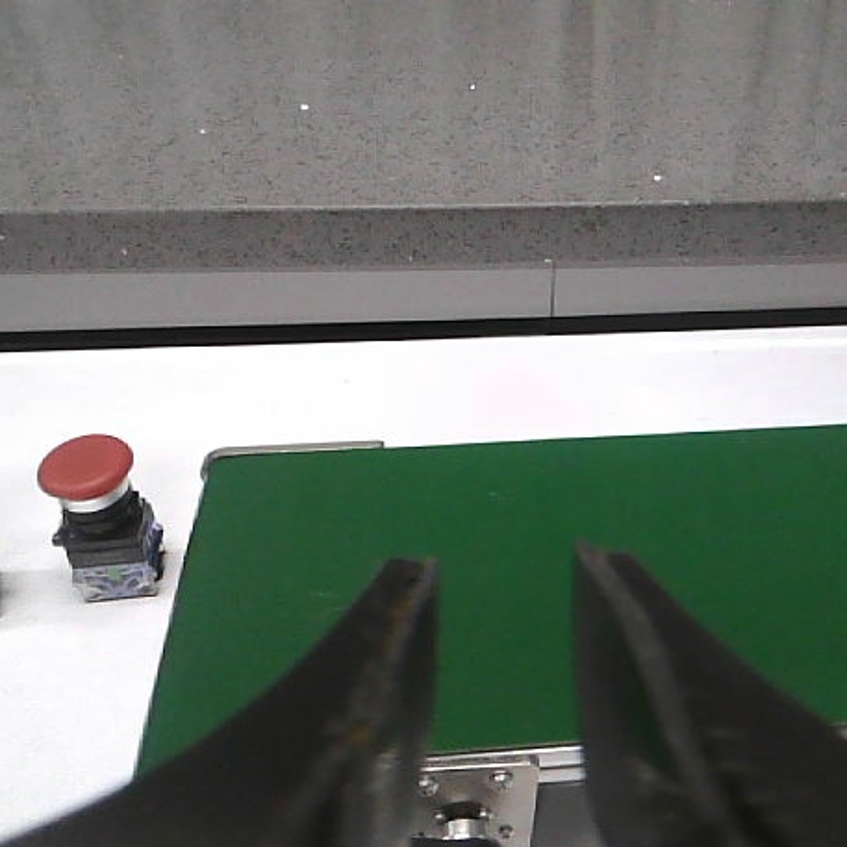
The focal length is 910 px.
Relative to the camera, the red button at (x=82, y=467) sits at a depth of 39 centimetres.
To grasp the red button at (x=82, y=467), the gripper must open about 4 centimetres.
